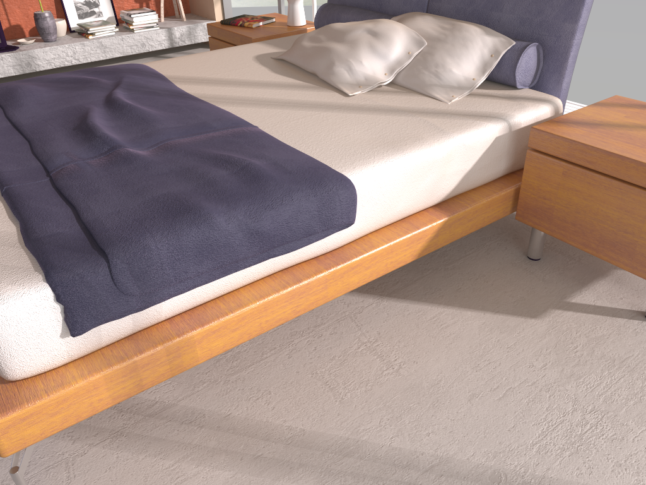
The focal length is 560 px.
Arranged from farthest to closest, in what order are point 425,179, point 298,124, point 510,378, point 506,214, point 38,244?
1. point 506,214
2. point 298,124
3. point 425,179
4. point 510,378
5. point 38,244

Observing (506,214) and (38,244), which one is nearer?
(38,244)

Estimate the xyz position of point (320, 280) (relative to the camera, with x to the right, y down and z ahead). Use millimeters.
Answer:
(-7, 117, 1744)

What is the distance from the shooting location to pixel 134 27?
16.8 feet

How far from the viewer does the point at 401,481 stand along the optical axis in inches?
57.5

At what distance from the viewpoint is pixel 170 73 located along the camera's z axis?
2.78 m

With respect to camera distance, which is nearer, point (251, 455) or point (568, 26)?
point (251, 455)

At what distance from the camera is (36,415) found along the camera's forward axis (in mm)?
1342

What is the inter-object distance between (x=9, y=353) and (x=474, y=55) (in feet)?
6.66

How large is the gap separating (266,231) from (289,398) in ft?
1.76

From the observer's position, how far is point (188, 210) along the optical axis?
4.87ft

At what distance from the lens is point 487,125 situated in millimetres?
2060

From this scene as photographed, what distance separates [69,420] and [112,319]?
270mm

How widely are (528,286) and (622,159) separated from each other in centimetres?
59

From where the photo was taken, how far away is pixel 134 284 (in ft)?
4.55

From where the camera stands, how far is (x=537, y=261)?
7.52ft

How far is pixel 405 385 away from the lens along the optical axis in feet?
5.72

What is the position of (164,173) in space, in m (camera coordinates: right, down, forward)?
(-0.48, -0.21, 1.70)

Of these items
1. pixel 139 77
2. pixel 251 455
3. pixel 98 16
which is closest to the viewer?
pixel 251 455

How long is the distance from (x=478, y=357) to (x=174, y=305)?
987 millimetres

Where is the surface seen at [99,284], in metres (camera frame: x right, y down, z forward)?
(-0.54, 0.10, 1.35)

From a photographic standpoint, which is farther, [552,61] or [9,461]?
[552,61]

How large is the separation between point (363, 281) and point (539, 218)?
2.52 feet
